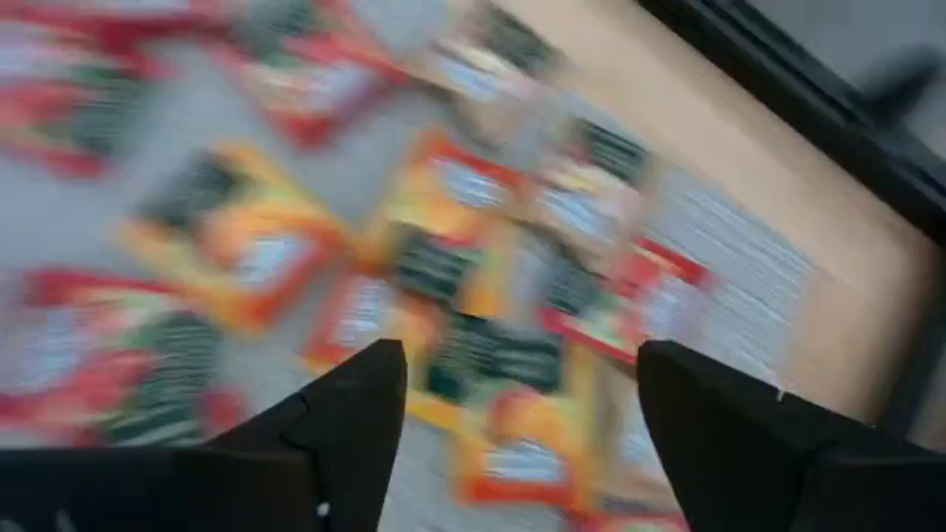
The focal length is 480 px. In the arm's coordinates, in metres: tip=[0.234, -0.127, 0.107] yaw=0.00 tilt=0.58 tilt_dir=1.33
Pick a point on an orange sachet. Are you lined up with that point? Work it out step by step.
Orange sachet: at (488, 348)
Going straight down, the gripper lands at: (463, 359)
Offset right in the image: about 0.012 m
Offset up in the image: about 0.005 m
Image right, in the arm's axes = (cos(yaw), sin(yaw)) = (cos(0.00), sin(0.00)) = (1.000, 0.000)
Image up, in the arm's axes = (-sin(yaw), cos(yaw)) = (0.000, 1.000)
Move = offset right * image right + offset up * image up = 0.012 * (1.000, 0.000) + 0.005 * (0.000, 1.000) = (0.012, 0.005) m
Target = tip + move = (0.234, -0.127) + (0.012, 0.005) = (0.246, -0.122) m
Length of the move = sqrt(0.012^2 + 0.005^2) = 0.013 m
Lined up (within 0.02 m)? 0.013 < 0.02, so yes
